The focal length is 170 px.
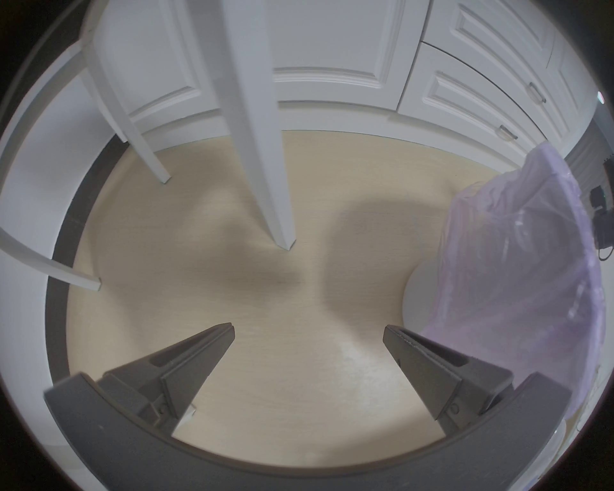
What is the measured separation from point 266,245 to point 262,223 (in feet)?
0.14

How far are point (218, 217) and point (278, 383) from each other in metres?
0.29

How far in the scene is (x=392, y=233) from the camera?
0.28m

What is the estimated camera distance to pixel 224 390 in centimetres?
18.2

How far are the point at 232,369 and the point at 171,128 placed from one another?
59.0 cm

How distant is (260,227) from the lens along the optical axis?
0.917ft

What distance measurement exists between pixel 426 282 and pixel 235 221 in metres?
0.35

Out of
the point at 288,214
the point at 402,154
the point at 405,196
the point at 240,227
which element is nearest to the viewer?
the point at 288,214

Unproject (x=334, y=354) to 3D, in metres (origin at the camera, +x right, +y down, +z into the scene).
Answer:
(0.040, 0.153, 0.208)

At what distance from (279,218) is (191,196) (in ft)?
0.89

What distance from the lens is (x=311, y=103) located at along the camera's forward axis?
307 millimetres

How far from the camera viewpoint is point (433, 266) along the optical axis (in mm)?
248

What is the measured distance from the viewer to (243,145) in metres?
0.09

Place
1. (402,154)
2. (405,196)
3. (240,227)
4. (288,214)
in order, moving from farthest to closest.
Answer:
(402,154) → (405,196) → (240,227) → (288,214)

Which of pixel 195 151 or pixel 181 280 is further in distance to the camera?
pixel 195 151

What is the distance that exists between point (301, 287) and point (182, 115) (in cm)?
50.2

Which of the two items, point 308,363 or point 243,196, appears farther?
point 243,196

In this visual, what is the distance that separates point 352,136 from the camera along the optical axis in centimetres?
37.8

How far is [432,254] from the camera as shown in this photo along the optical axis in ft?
0.86

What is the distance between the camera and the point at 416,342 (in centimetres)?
6.2

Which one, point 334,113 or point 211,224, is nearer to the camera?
point 211,224

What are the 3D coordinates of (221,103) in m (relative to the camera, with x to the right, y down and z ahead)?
(-0.046, -0.079, 0.067)

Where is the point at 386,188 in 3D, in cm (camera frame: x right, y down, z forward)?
(16.6, -12.0, 31.4)
